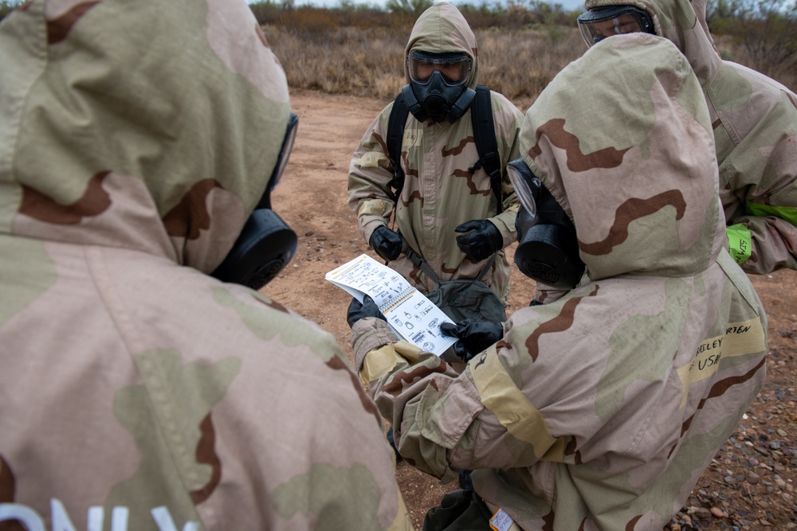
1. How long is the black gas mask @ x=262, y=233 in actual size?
about 21.6 centimeters
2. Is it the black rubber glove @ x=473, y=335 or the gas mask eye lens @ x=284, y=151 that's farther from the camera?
the black rubber glove
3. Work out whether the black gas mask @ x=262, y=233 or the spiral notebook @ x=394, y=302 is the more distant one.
the spiral notebook
